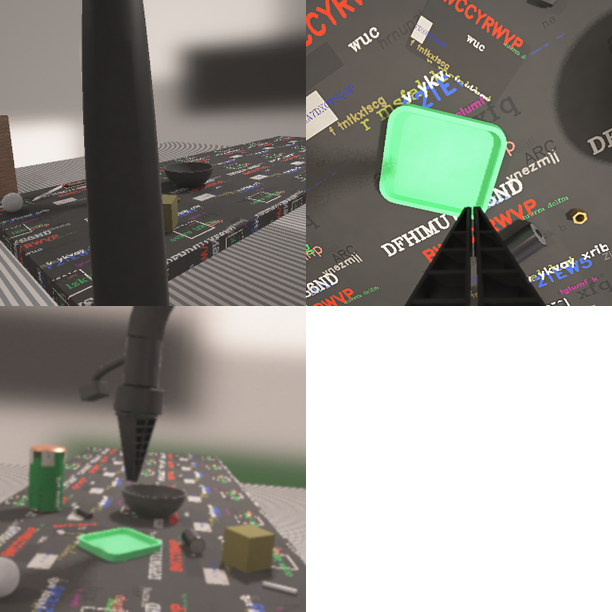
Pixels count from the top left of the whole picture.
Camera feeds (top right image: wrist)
> Robot, how far up or down in your own frame do you need to shift to line up with the battery?
down: 7.9 cm
> Would you need to slide right to line up with the battery?
yes
> How far past the fingertips, in the pointing direction, is the battery?
around 7.4 cm
